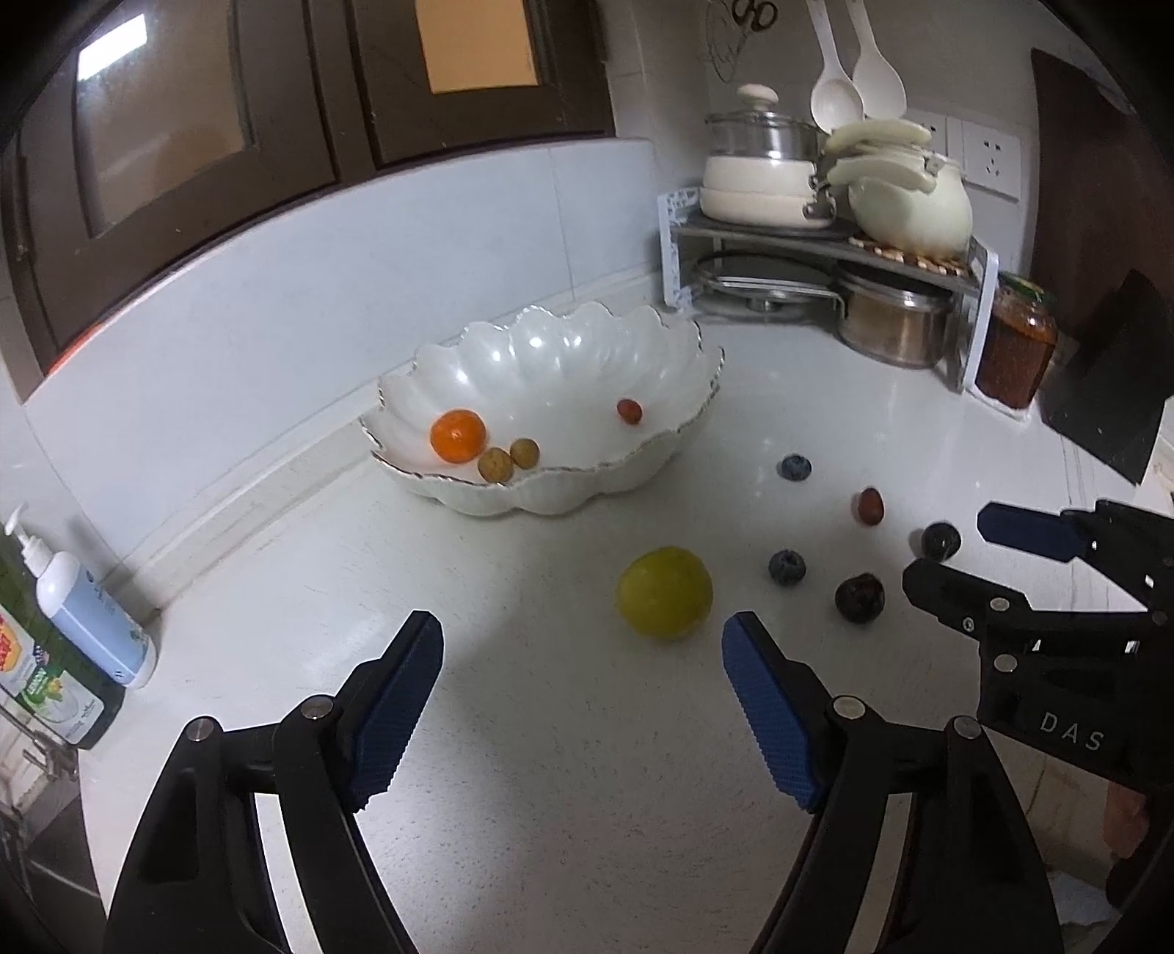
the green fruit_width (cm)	4.7
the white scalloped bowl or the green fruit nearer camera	green fruit
